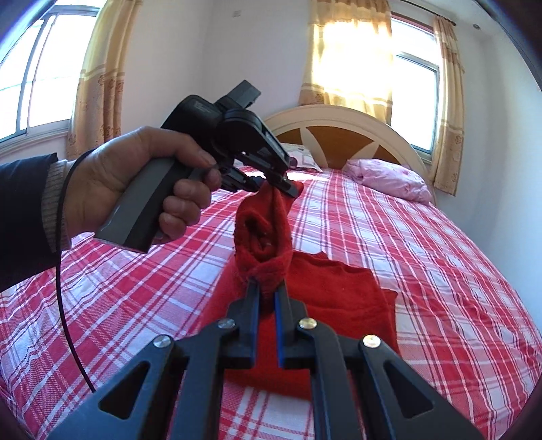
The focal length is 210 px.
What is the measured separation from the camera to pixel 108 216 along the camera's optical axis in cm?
10.4

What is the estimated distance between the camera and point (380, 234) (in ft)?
1.752

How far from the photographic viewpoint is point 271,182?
0.718 feet

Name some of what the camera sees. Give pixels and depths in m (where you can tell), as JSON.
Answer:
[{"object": "red knitted garment", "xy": [338, 298], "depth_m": 0.270}, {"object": "black cable", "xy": [58, 282]}, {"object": "bed", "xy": [440, 270], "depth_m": 0.372}]

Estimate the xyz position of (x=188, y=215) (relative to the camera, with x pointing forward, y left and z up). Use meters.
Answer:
(0.137, 0.053, 0.011)

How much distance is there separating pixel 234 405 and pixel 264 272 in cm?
14.3

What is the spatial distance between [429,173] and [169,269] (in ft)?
6.249

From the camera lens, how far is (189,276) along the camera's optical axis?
0.309 m

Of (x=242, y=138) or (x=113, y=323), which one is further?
(x=113, y=323)

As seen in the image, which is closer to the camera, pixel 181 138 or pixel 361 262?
pixel 181 138

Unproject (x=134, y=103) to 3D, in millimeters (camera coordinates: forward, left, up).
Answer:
(1167, 1024, 1009)

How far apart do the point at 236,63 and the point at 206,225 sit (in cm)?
193.8

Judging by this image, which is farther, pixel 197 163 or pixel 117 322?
pixel 117 322

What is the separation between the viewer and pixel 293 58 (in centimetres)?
135.5

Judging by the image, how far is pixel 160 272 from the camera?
30.6 centimetres

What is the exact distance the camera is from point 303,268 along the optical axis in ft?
1.075

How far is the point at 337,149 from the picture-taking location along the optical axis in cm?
152.9

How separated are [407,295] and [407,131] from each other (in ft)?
5.754
